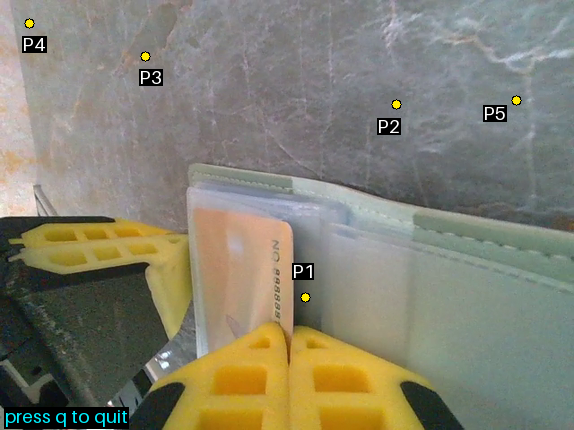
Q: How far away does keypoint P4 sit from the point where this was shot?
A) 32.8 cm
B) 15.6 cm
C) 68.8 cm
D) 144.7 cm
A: A) 32.8 cm
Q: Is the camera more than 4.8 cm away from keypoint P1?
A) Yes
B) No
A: A) Yes
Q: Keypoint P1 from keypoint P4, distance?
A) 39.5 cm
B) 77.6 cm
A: A) 39.5 cm
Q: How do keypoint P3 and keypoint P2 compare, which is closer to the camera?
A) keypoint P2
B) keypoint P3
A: A) keypoint P2
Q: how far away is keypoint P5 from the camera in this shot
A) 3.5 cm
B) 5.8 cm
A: B) 5.8 cm
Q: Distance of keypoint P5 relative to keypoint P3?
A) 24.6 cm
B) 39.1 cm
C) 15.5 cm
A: C) 15.5 cm
